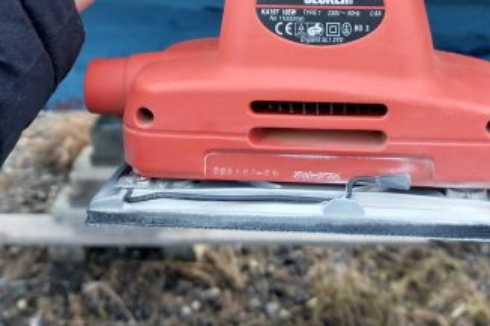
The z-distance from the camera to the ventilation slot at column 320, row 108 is 490 millimeters.
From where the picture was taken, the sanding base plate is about 475 millimeters away.
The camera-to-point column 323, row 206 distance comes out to 475 millimeters.
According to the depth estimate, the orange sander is 481 millimeters from the camera.
